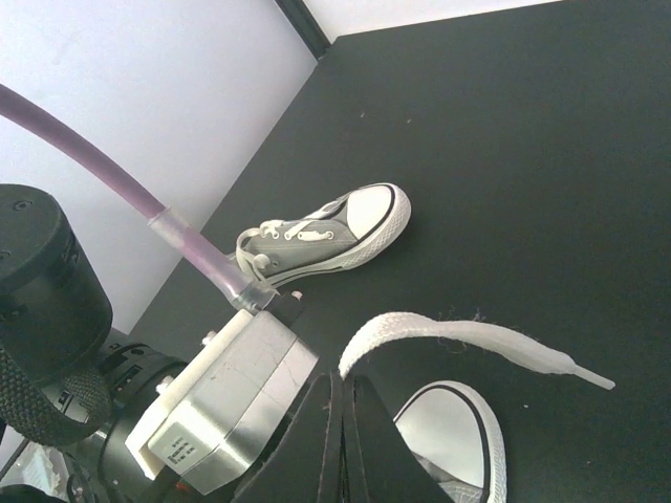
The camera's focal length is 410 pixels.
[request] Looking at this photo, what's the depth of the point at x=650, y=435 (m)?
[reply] 0.244 m.
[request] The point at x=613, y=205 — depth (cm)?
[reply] 32.2 cm.
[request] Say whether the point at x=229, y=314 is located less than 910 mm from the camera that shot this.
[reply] Yep.
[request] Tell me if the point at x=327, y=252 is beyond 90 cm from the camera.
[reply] Nope.
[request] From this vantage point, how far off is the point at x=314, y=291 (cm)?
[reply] 45.8 cm.
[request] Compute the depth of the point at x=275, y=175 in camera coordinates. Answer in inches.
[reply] 24.4 in.
